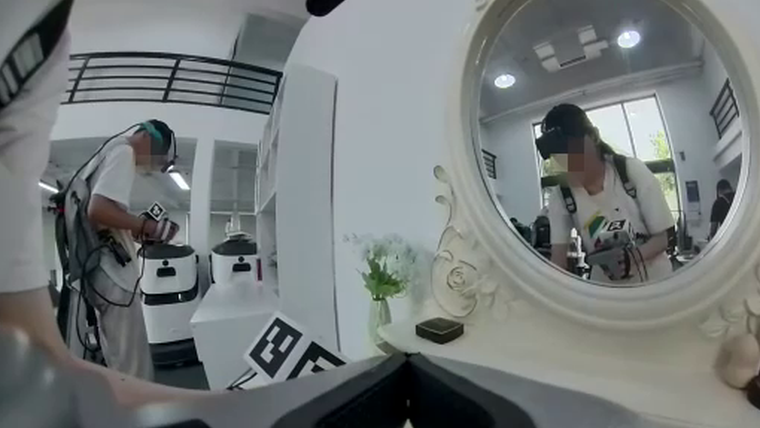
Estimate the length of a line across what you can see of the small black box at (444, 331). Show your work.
Real size ≈ 8.0 cm
Endpoints: (416, 331), (462, 331)
Apparent size = 462 - 416 = 46 px
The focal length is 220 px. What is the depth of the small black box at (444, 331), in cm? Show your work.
Distance from the camera = focal length * real size / apparent size = 220 * 8.0 / 46 = 38.3 cm
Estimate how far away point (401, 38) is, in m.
0.559
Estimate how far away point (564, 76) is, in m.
0.273
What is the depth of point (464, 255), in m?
0.423
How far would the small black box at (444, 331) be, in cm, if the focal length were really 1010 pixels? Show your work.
Distance from the camera = focal length * real size / apparent size = 1010 * 8.0 / 46 = 175.7 cm
